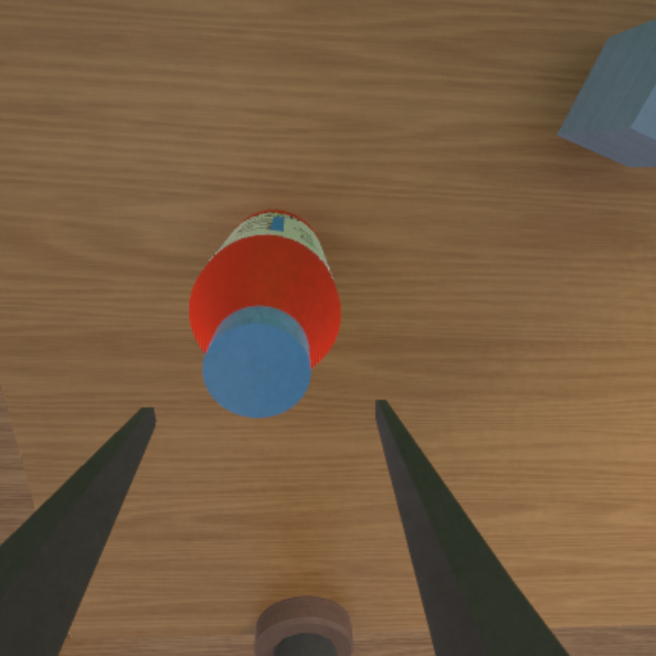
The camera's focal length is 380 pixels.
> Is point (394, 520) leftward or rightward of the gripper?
Right
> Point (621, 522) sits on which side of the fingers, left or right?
Right
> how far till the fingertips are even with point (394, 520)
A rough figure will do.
0.14 m
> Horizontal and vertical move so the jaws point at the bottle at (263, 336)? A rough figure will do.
Left 0.00 m and up 0.02 m
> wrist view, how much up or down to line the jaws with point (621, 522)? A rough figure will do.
Down 0.22 m
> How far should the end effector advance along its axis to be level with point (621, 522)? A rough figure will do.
0.14 m
